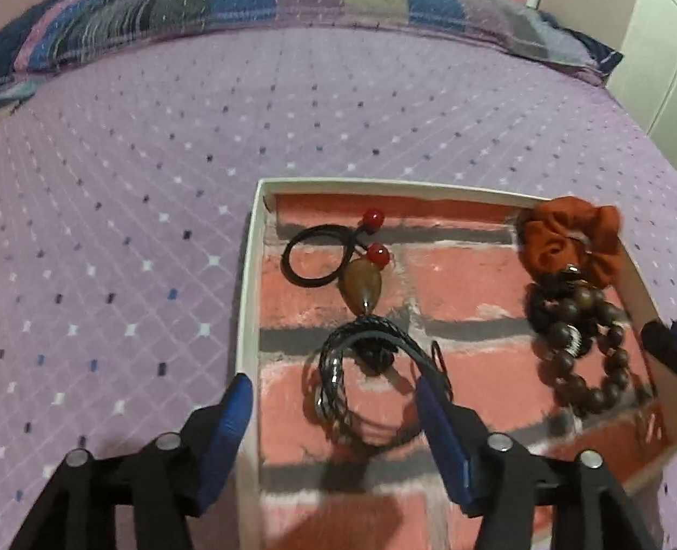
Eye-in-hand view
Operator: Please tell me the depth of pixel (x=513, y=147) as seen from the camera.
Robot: 0.350 m
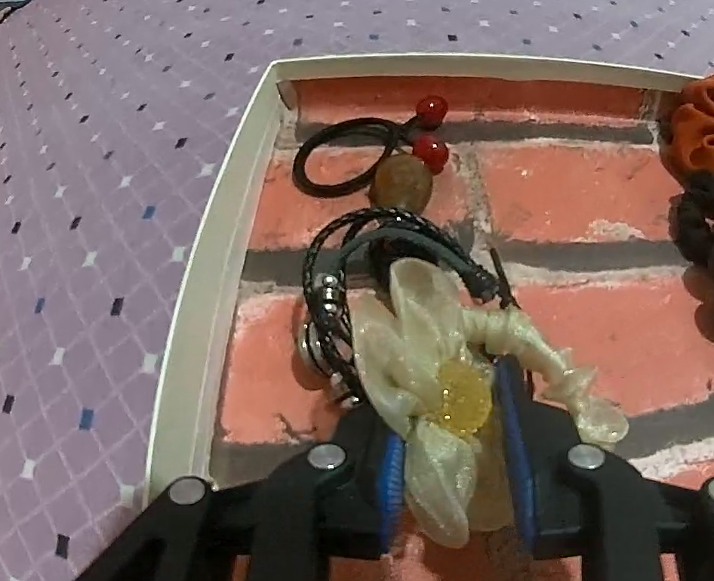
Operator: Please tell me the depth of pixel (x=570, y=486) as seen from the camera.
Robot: 0.068 m
